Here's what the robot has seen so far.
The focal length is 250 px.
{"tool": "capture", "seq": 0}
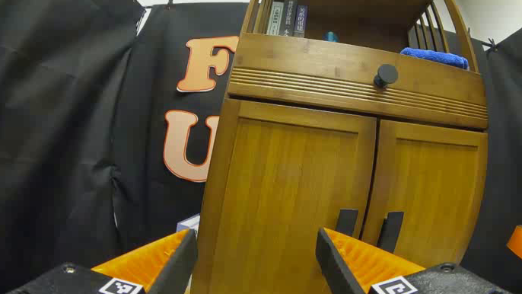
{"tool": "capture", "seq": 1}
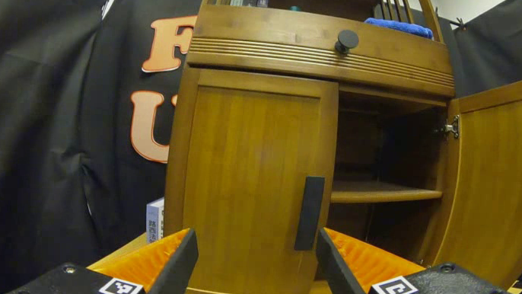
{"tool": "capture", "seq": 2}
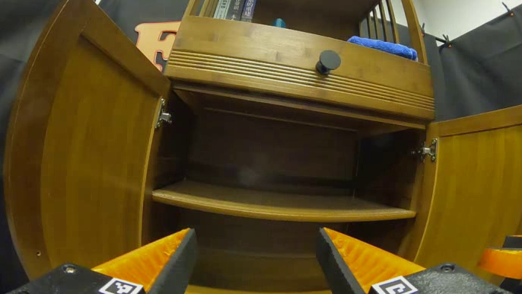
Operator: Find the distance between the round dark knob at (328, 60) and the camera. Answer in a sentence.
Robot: Its depth is about 377mm.
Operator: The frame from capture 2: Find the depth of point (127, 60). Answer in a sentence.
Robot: I'd say 251mm.
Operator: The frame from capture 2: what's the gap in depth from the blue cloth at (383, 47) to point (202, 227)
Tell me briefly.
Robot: Just about 279mm.
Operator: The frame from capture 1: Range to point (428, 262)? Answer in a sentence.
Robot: The depth is 397mm.
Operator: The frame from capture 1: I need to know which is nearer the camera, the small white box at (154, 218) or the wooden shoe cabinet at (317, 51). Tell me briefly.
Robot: Should be the wooden shoe cabinet.
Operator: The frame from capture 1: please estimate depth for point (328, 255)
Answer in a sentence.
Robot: The camera is 129mm from point (328, 255).
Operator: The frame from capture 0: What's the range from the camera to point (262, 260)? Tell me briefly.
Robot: Looks like 387mm.
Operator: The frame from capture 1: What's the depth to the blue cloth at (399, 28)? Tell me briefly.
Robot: Depth: 424mm.
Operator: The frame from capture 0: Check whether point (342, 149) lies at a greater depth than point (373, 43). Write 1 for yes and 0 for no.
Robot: 0
